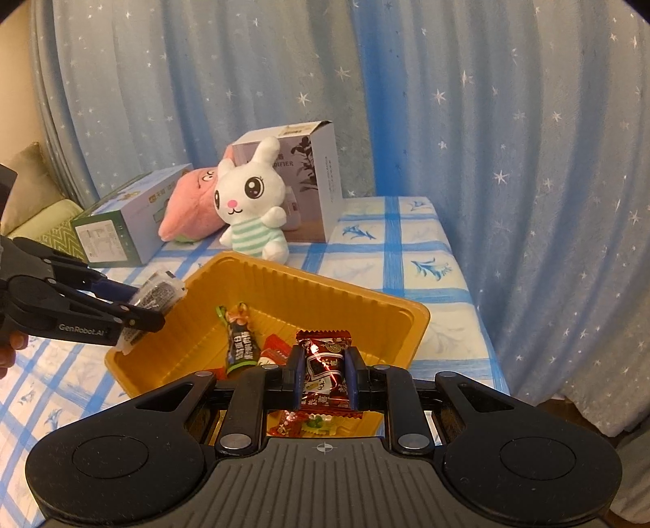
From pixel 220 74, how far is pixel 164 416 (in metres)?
0.784

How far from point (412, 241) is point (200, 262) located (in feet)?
1.188

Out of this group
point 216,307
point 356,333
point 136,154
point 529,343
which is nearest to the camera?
point 356,333

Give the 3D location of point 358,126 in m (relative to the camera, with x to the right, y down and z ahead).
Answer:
(0.071, -0.312, 0.555)

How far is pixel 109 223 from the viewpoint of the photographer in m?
0.477

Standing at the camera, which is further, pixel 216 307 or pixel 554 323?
pixel 554 323

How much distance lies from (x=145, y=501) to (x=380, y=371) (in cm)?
7.9

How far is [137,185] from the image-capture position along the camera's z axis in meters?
0.585

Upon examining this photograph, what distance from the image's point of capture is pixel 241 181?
391mm

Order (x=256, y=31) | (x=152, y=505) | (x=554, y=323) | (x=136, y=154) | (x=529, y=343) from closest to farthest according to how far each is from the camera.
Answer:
1. (x=152, y=505)
2. (x=256, y=31)
3. (x=554, y=323)
4. (x=529, y=343)
5. (x=136, y=154)

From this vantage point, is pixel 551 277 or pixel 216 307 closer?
pixel 216 307

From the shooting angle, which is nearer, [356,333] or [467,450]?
[467,450]

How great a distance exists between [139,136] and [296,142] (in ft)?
2.446

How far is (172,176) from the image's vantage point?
0.600 m

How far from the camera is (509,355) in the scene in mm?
738

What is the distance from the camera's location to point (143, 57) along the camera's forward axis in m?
0.586

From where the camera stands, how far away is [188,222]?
1.643ft

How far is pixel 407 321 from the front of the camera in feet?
0.862

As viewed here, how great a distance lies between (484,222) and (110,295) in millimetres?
650

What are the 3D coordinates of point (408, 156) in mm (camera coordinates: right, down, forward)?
(180, -262, 586)

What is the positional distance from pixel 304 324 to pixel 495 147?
0.478 m

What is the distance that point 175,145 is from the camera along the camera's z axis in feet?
2.481

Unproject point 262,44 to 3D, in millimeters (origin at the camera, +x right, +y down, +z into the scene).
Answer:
(-141, -547, 538)
